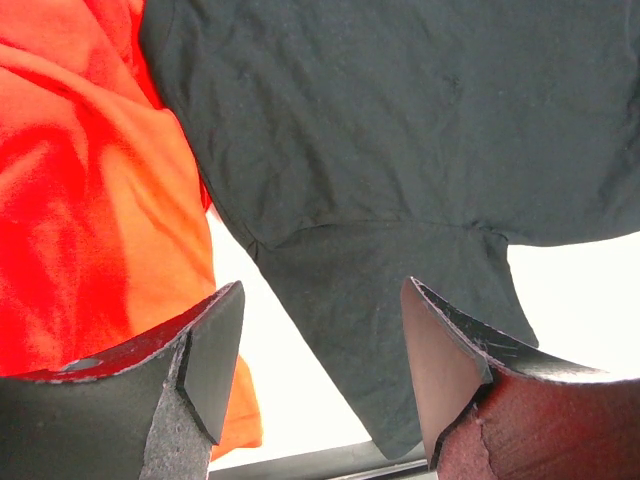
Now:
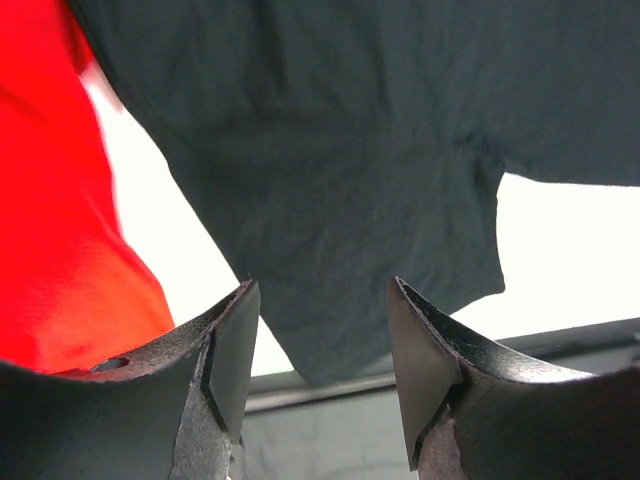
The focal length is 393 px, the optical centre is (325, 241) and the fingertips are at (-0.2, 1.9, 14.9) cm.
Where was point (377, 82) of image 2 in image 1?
[397, 195]
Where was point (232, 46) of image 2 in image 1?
[297, 186]
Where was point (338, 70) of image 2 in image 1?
[368, 190]
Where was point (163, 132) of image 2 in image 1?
[255, 246]
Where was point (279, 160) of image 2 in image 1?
[335, 257]
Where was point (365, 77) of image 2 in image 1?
[388, 192]
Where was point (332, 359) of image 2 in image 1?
[400, 422]
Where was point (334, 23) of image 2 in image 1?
[361, 161]
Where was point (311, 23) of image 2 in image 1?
[346, 163]
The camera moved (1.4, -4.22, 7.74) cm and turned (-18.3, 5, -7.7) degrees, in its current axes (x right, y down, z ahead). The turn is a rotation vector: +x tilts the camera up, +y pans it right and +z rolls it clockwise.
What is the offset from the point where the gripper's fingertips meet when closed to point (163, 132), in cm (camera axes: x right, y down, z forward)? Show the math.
Same point in image 1: (255, 246)
Lens distortion: small
With the camera's turn undone = (255, 246) rotated by (18.3, -5, 7.7) degrees = (223, 103)
Shift in x = 223 − 163 = 60 px
Pixels from centre = 223 − 325 = -102 px
Depth = (focal length × move right − pixels from centre × move ahead) ÷ shift = (393 × 1.4 − (-102) × 7.74) ÷ 60 = (550.2 − (-789.48)) ÷ 60 = 1339.68 ÷ 60 = 22.3 cm
Right of the camera = (x − centre x) × depth ÷ focal length = (163 − 325) × 22.3 ÷ 393 = -9.2 cm
Down from the camera = (y − centre y) × depth ÷ focal length = (132 − 241) × 22.3 ÷ 393 = -6.2 cm
Offset = (right, down, depth) − fingertips = (-9.2, -6.2, 22.3) − (-0.2, 1.9, 14.9) = (-9.0, -8.1, 7.4) cm
Between the fingers? no
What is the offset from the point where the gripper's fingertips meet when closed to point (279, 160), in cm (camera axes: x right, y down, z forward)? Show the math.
Same point in image 1: (335, 257)
Lens distortion: small
With the camera's turn undone = (335, 257) rotated by (18.3, -5, 7.7) degrees = (307, 128)
Shift in y = 128 − 160 = -32 px
Pixels from centre = 128 − 241 = -113 px
Depth = (focal length × move down − pixels from centre × move ahead) ÷ shift = (393 × (-4.22) − (-113) × 7.74) ÷ (-32) = (-1658.46 − (-874.62)) ÷ (-32) = -783.84 ÷ (-32) = 24.5 cm
Right of the camera = (x − centre x) × depth ÷ focal length = (279 − 325) × 24.5 ÷ 393 = -2.9 cm
Down from the camera = (y − centre y) × depth ÷ focal length = (160 − 241) × 24.5 ÷ 393 = -5.0 cm
Offset = (right, down, depth) − fingertips = (-2.9, -5.0, 24.5) − (-0.2, 1.9, 14.9) = (-2.7, -6.9, 9.6) cm
Between the fingers? no
